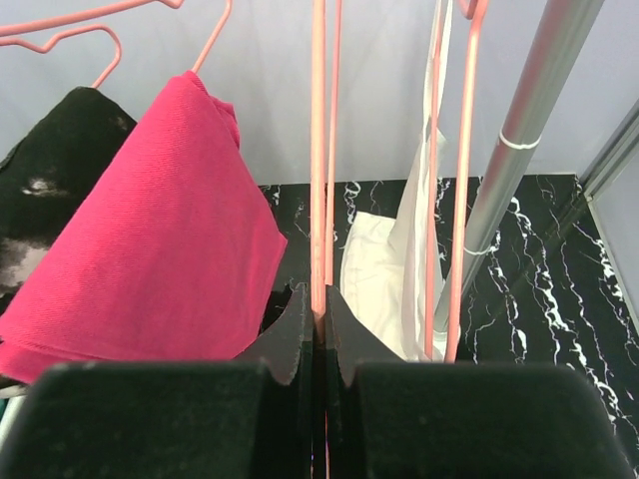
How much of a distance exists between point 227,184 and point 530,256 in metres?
0.464

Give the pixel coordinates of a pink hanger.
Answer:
[319,150]

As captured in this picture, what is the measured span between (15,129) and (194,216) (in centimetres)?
48.6

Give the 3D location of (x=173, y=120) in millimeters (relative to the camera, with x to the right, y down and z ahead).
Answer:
(-115, -95, 298)

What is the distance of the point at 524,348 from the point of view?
51.8 cm

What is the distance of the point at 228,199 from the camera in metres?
0.368

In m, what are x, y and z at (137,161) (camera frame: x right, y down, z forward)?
(-0.135, -0.060, 0.281)

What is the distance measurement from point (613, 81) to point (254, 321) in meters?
0.557

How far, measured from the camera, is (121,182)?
27.3cm

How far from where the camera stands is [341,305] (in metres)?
0.118

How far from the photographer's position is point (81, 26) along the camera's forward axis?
45.1cm

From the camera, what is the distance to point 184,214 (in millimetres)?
310

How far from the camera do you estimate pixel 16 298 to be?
0.233 metres

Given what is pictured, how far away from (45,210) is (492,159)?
332 millimetres

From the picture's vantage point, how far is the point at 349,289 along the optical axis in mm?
581

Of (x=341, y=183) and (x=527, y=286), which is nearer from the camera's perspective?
(x=527, y=286)

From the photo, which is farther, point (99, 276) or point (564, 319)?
point (564, 319)

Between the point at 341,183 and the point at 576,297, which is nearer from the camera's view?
the point at 576,297
